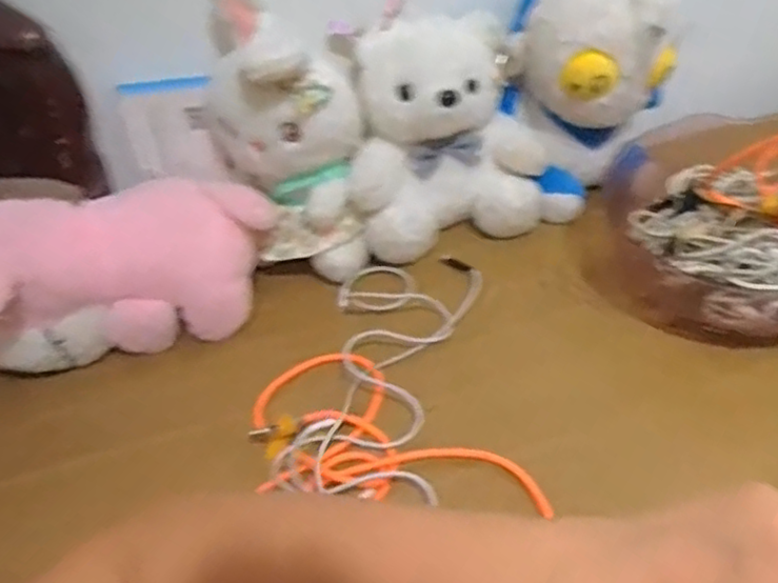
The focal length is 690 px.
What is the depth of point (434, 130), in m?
0.573
